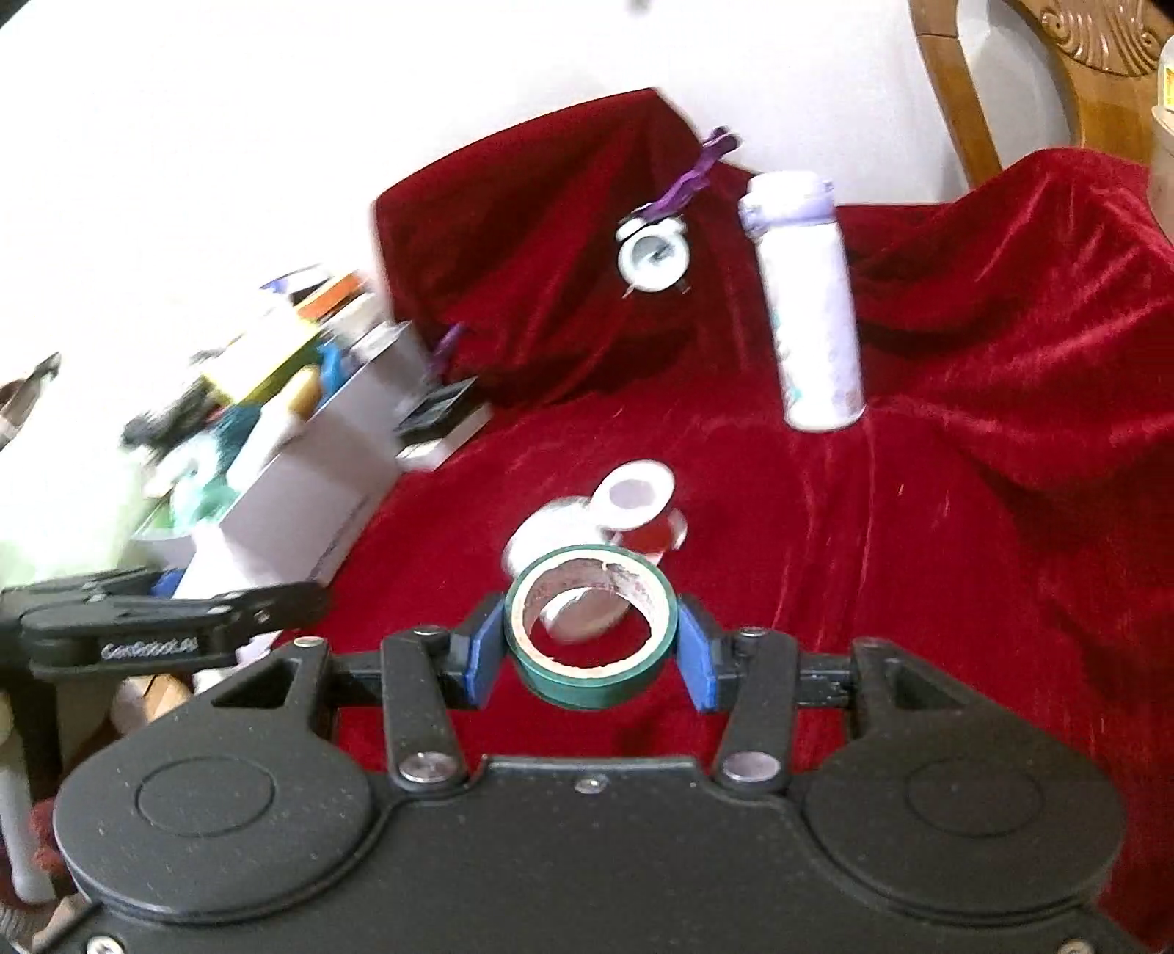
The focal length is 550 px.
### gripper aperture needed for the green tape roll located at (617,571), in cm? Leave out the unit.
3.8

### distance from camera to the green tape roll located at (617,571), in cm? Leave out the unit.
13.8

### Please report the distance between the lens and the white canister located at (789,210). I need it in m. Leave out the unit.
0.317

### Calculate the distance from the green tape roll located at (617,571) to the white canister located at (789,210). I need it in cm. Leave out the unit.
30.1

